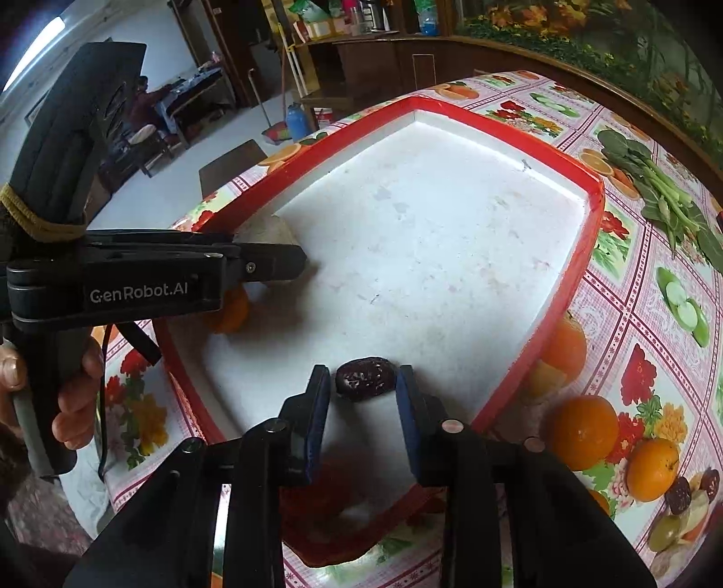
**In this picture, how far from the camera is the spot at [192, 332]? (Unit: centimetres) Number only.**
16.2

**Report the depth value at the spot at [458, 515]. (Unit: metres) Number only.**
0.044

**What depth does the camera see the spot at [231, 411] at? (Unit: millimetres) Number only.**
133

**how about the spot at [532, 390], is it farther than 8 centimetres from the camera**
Yes.

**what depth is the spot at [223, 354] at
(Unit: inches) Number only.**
5.9

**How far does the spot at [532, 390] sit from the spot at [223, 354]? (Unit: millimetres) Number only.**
172

